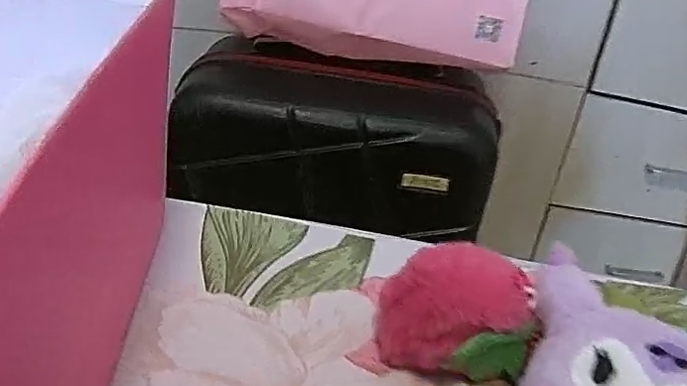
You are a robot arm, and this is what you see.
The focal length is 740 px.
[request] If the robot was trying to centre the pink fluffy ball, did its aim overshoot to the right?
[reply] no
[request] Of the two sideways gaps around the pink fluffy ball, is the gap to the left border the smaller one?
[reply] no
